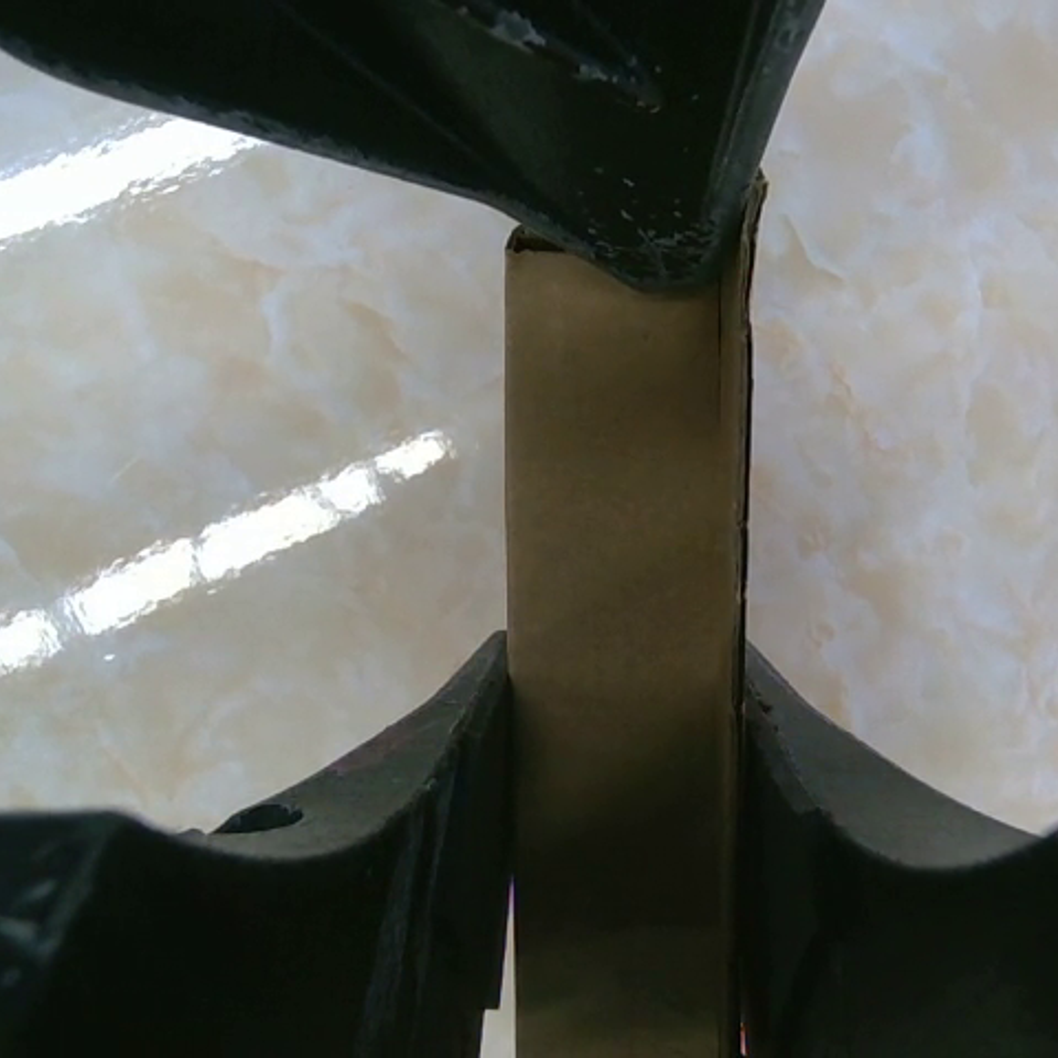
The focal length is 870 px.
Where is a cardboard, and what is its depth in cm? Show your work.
Pixel: (627, 380)
Endpoints: (508, 617), (742, 624)
Span in pixels = √((742 - 508)² + (624 - 617)²) = 234 px
True span ≈ 3.2 cm
Depth = focal length · true span / span in pixels = 870 · 3.2 / 234 = 11.9 cm
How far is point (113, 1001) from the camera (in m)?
0.035
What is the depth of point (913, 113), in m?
0.270
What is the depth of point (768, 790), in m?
0.095
